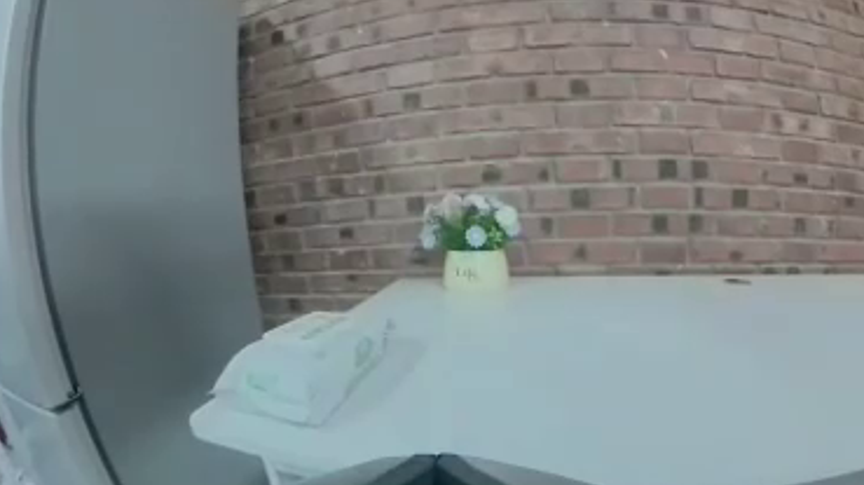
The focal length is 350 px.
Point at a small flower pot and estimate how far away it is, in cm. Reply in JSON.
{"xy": [469, 270], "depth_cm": 64.2}
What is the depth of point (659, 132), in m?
0.65
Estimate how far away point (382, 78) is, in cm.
72.5
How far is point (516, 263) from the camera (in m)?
0.77
